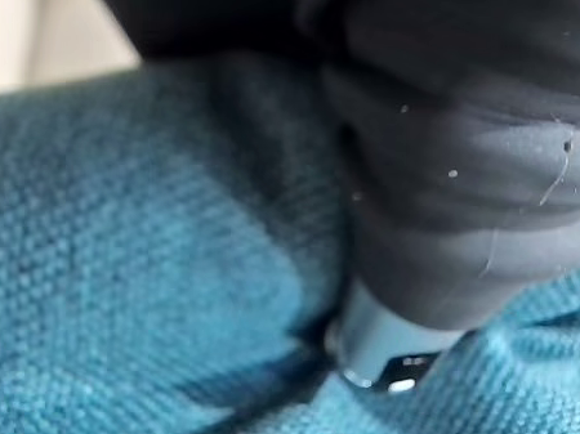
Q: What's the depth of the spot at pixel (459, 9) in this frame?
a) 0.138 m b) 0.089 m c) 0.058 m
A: c
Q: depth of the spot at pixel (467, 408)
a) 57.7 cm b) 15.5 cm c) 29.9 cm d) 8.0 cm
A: d
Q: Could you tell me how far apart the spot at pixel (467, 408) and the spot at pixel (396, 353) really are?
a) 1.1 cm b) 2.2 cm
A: b
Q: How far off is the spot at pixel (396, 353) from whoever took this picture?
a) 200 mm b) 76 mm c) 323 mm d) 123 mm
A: b
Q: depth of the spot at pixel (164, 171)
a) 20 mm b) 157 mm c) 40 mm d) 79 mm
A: d
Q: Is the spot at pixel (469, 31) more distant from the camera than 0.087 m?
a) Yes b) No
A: b
